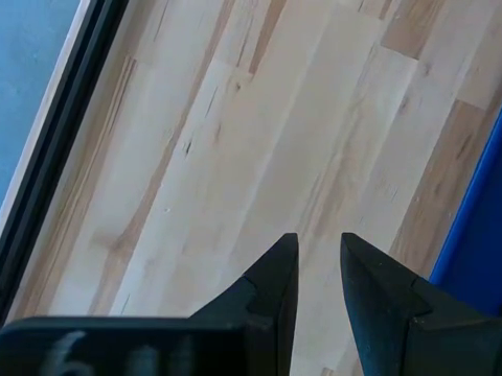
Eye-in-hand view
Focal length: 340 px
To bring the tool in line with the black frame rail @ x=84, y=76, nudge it left.
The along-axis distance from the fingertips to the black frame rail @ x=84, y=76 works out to 24.0 centimeters.
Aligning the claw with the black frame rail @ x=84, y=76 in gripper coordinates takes 20.9 centimeters left and 4.9 centimeters up.
